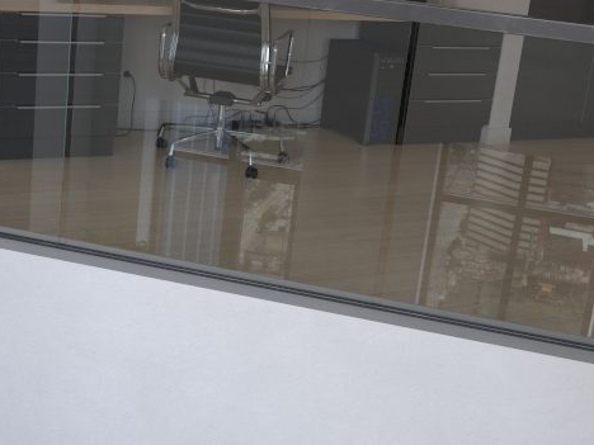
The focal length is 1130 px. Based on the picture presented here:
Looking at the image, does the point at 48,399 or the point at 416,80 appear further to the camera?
the point at 48,399

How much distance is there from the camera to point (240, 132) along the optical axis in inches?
130

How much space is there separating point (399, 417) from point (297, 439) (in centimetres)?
32

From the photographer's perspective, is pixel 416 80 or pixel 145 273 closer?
pixel 416 80

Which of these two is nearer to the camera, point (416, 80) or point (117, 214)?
point (416, 80)

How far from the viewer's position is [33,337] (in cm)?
354

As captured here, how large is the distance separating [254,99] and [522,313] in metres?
0.98

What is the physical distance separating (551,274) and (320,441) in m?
0.84

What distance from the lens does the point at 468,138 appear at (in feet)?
10.4

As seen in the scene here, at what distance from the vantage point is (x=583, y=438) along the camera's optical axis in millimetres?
3214

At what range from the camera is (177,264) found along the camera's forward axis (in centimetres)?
347

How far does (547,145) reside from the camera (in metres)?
3.12

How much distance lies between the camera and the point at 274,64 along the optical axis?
3235 millimetres

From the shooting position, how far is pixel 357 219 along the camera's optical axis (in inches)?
130

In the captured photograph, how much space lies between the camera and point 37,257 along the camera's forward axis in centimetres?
346

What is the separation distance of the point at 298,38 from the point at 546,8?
12.6ft

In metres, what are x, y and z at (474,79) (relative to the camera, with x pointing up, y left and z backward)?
(0.39, -0.48, -3.12)

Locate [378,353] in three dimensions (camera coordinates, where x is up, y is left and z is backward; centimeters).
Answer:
(-38, -23, -328)

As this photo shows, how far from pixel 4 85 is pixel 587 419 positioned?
198 centimetres

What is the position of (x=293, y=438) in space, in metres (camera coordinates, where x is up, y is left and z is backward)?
(-0.65, 0.01, -3.42)

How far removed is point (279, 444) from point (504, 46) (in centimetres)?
135
